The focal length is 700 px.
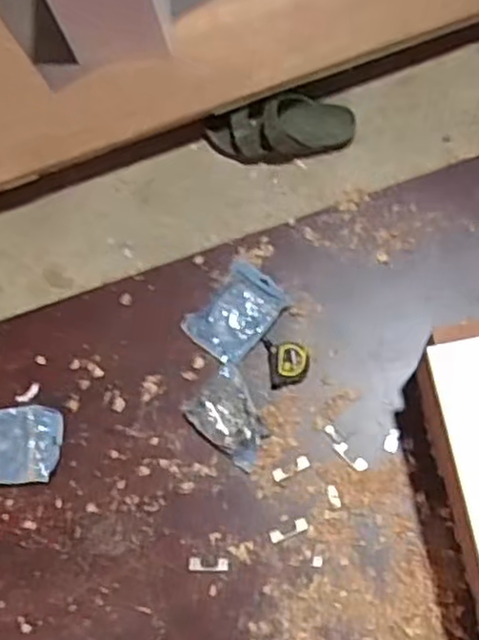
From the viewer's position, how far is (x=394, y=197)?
1338mm

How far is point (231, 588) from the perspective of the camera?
1.146m

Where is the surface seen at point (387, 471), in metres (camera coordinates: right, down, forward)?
(0.253, 0.260, 1.173)

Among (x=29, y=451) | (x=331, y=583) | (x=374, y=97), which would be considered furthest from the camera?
(x=374, y=97)

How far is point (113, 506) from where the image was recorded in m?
1.221

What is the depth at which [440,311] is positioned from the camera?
124.9cm

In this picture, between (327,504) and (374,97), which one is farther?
(374,97)

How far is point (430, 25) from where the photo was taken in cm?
136.0

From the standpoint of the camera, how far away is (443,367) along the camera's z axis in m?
0.995

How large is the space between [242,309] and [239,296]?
42 millimetres

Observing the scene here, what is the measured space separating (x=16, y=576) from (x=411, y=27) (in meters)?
1.229

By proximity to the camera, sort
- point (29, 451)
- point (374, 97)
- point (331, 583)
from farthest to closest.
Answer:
point (374, 97)
point (29, 451)
point (331, 583)

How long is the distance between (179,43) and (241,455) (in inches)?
30.31

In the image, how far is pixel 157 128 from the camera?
4.485 ft

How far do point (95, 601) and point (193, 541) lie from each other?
0.612 ft

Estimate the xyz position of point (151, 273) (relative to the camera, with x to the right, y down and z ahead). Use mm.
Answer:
(-165, -87, 1388)

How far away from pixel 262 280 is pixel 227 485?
0.379m

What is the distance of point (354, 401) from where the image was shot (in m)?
1.220

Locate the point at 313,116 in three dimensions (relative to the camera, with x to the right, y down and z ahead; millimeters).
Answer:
(148, -393, 1394)

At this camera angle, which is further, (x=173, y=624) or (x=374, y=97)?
(x=374, y=97)

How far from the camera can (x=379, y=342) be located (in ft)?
4.082

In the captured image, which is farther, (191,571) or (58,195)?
(58,195)

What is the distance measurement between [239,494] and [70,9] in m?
0.893
